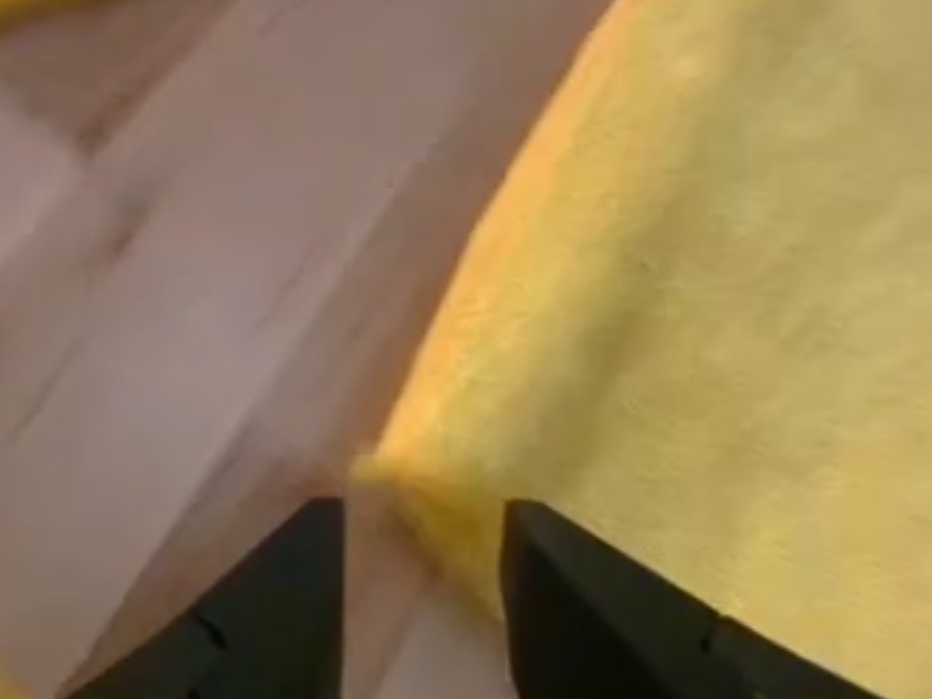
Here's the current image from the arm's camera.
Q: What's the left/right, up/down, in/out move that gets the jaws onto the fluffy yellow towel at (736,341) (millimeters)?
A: Should be 65 mm right, 3 mm up and 76 mm forward.
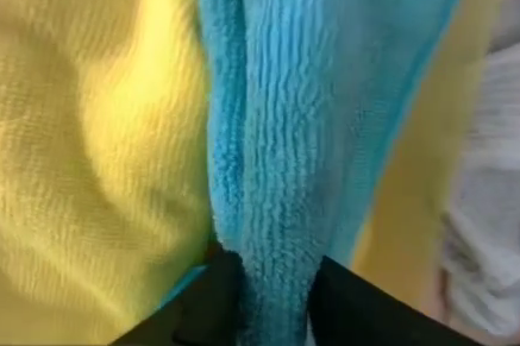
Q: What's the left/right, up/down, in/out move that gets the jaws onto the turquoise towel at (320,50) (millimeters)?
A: Should be 6 mm right, 58 mm up and 9 mm back.
